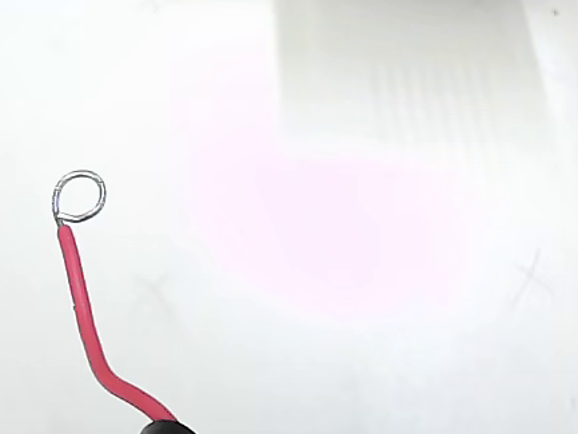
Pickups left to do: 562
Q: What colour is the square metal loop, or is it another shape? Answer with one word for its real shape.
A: Round
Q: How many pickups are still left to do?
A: 562 pickups
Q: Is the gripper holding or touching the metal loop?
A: No, nothing is seen gripping or touching the metal loop from outside.
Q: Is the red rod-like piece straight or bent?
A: It is bent towards its lower end.
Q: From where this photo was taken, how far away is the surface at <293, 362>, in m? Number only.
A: 0.253
